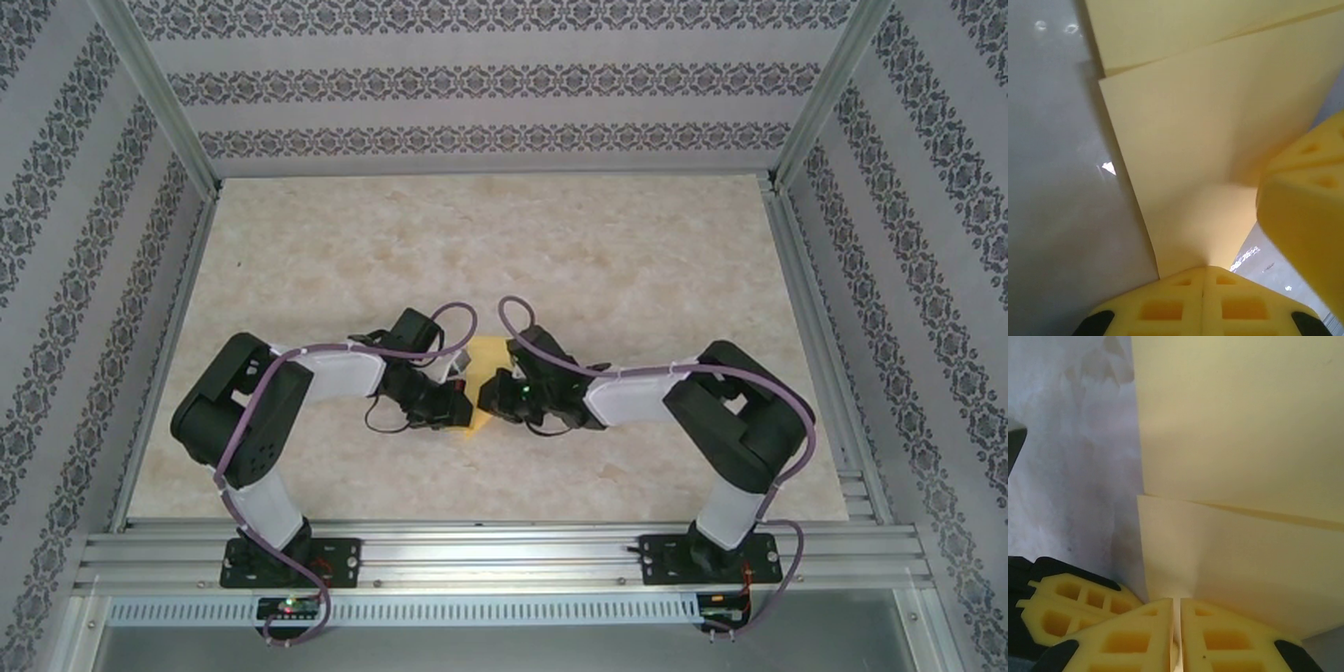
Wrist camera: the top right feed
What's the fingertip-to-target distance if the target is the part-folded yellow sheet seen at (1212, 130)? 5.1 centimeters
